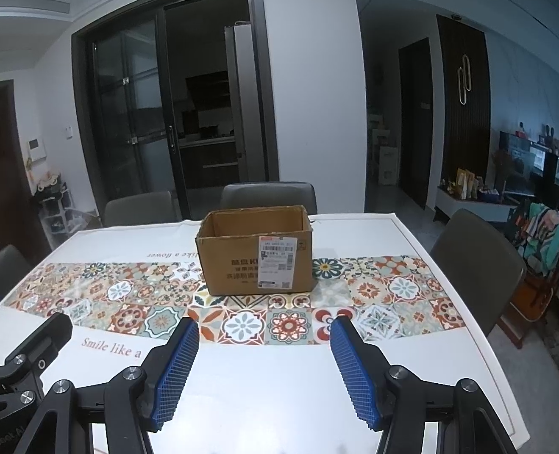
how far is it the spot at pixel 99,69 to the spot at pixel 412,145
Report lengths in feet. No need to be exact. -> roughly 12 feet
What depth does the camera see the spot at pixel 297,202 at? Report lengths in feet. No need to be exact. -> roughly 3 feet
distance from camera to the spot at pixel 387,82? Report lengths in feet. No need to be exact. -> roughly 10 feet
Compare the depth of the spot at pixel 382,128 and the spot at pixel 303,109. Which is farther? -> the spot at pixel 382,128
Where along the depth axis is the spot at pixel 99,69, counting from the camera? Report lengths in feet. No need to be exact. -> roughly 5 feet
